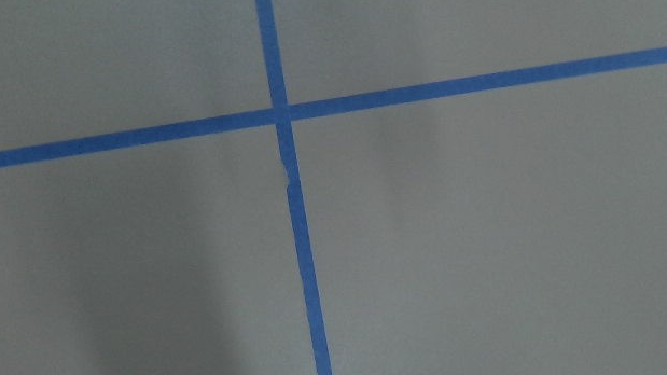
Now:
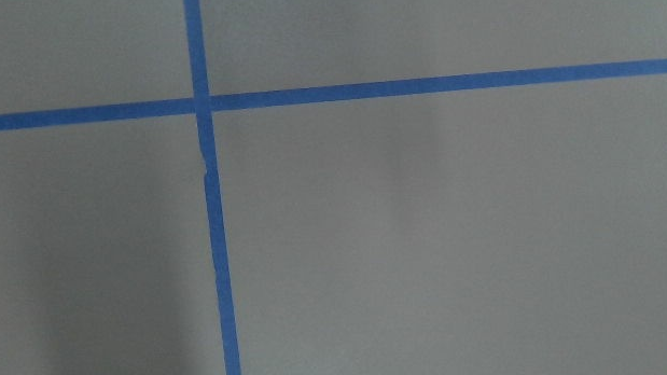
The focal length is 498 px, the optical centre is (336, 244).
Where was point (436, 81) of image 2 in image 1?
[515, 73]
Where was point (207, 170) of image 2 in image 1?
[289, 179]
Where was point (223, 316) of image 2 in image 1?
[312, 322]
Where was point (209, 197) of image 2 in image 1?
[292, 206]
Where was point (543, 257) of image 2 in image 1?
[630, 246]
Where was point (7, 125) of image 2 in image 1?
[91, 146]
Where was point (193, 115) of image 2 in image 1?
[273, 126]
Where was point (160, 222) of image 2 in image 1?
[245, 233]
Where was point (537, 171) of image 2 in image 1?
[621, 160]
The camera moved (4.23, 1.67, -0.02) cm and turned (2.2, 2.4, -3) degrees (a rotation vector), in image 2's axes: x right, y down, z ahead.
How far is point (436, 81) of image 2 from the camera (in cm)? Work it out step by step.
In image 1: (515, 73)
Lens distortion: small
Without the rotation = (515, 73) rotated by (-2.2, -2.4, 3) degrees = (498, 105)
Shift in x = 498 - 436 = 62 px
Pixels from centre = 498 - 336 = 162 px
Depth = (focal length * move right - pixels from centre * move ahead) / shift = (498 * 4.23 - 162 * (-0.02)) / 62 = (2106.54 - (-3.24)) / 62 = 2109.78 / 62 = 34.0 cm
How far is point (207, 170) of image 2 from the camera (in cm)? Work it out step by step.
In image 1: (289, 179)
Lens distortion: small
Without the rotation = (289, 179) rotated by (-2.2, -2.4, 3) degrees = (271, 195)
Shift in x = 271 - 207 = 64 px
Pixels from centre = 271 - 336 = -65 px
Depth = (focal length * move right - pixels from centre * move ahead) / shift = (498 * 4.23 - (-65) * (-0.02)) / 64 = (2106.54 - 1.3) / 64 = 2105.24 / 64 = 32.9 cm
